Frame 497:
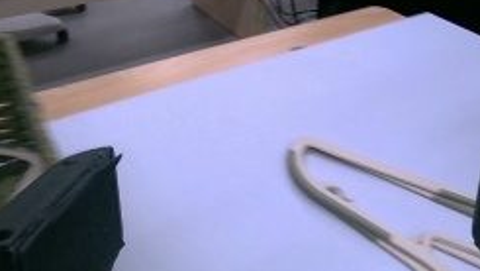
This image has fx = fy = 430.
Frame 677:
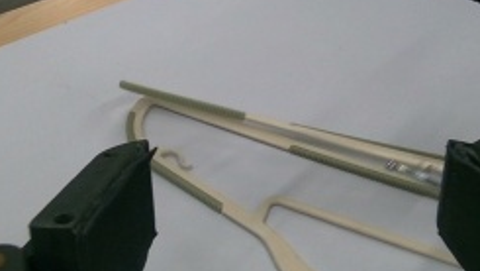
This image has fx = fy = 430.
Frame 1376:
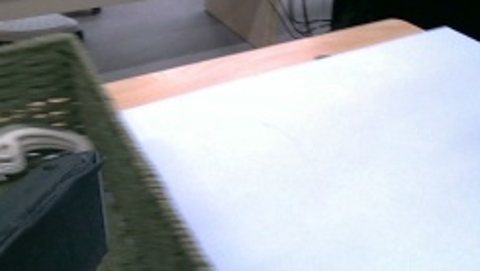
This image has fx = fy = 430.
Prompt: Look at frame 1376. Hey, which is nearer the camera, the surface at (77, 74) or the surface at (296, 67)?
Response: The surface at (77, 74)

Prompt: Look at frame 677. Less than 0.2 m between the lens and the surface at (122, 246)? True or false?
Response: True

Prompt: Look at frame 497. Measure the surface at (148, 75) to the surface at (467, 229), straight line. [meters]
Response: Roughly 0.398 m

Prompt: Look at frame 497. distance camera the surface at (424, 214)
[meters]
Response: Roughly 0.349 m

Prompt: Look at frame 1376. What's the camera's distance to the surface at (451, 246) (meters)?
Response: Roughly 0.343 m

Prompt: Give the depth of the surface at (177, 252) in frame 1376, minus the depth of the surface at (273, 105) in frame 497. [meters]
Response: -0.270 m

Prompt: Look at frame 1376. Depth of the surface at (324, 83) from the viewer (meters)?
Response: Roughly 0.545 m

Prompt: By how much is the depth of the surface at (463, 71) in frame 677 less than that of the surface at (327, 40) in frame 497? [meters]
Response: 0.236 m

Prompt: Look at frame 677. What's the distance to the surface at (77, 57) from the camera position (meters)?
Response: Roughly 0.408 m

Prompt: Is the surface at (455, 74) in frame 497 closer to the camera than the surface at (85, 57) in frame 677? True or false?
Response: False

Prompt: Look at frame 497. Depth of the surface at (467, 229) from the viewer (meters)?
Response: Roughly 0.338 m

